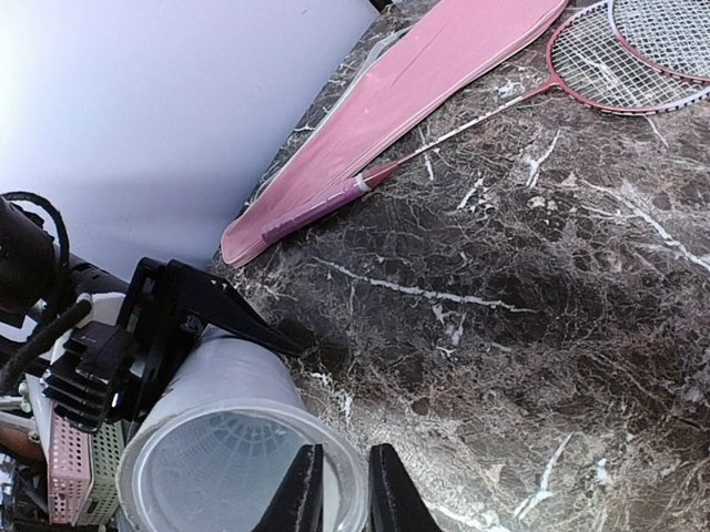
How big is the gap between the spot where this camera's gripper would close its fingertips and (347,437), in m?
0.259

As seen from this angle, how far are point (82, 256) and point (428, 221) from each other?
1.899 ft

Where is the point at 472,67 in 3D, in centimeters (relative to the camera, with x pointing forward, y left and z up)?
(40.3, -15.5, 24.4)

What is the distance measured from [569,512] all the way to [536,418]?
0.074 metres

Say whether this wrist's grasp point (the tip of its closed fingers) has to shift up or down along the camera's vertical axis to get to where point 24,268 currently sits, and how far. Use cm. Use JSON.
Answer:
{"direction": "up", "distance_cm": 5.1}

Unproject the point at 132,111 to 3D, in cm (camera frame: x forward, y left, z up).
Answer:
(53.4, 35.6, 26.1)

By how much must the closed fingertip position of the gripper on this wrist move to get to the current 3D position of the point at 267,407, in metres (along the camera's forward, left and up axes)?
(0.007, 0.022, 0.013)

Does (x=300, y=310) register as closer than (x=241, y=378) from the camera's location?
No

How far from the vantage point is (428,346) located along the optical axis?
31.7cm

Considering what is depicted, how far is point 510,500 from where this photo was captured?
216mm

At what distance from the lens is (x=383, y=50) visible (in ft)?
1.889

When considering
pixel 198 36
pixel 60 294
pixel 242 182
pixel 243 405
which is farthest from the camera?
pixel 242 182

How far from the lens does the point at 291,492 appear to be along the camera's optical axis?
0.226 feet

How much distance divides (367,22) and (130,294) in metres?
0.786

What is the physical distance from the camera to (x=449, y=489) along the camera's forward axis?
0.249 m

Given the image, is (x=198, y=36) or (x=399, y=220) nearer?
(x=399, y=220)

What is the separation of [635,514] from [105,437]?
32.33 inches

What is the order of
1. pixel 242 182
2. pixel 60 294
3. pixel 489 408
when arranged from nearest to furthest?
1. pixel 60 294
2. pixel 489 408
3. pixel 242 182

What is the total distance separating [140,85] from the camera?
20.69 inches

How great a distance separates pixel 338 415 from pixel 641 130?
38.6 cm

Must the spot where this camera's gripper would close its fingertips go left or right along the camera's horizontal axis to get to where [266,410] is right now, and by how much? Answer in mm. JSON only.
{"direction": "left", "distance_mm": 22}

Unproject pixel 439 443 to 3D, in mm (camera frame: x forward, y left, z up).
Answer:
(272, -75, -140)

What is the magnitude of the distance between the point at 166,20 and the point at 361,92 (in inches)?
14.34

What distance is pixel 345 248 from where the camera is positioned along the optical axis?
0.438 m

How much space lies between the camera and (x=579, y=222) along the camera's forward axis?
0.871ft

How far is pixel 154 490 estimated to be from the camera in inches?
3.69

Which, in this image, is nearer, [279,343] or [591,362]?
[279,343]
